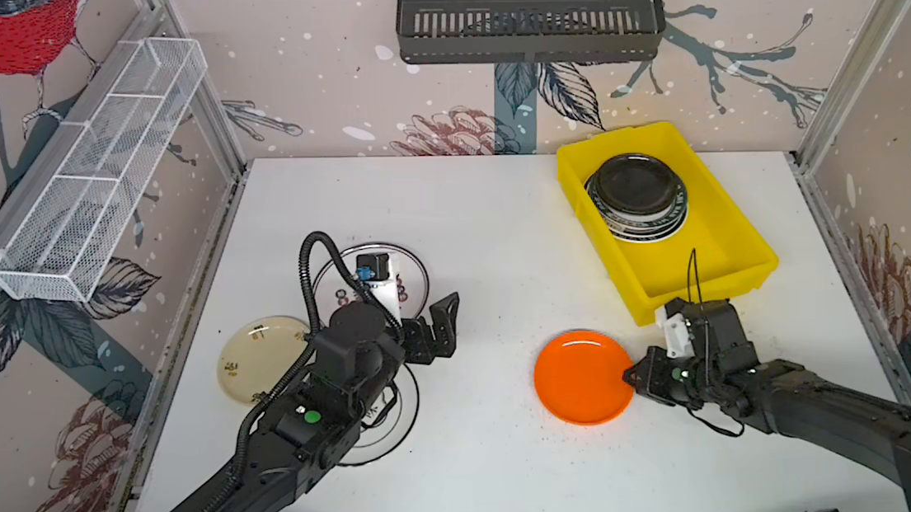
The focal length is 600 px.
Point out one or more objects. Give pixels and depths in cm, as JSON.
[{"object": "white wire mesh basket", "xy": [74, 220], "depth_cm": 74.3}, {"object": "black hanging basket", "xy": [446, 17], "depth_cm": 97.2}]
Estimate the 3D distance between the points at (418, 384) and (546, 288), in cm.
27.7
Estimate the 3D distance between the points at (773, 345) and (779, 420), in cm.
37.8
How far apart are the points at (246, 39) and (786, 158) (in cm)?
109.8
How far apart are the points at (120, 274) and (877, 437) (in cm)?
99.1
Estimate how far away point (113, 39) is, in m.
0.927
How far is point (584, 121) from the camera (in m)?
1.243
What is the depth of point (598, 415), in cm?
87.5
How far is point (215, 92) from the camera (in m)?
1.162
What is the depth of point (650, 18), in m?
0.952
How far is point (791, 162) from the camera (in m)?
1.274
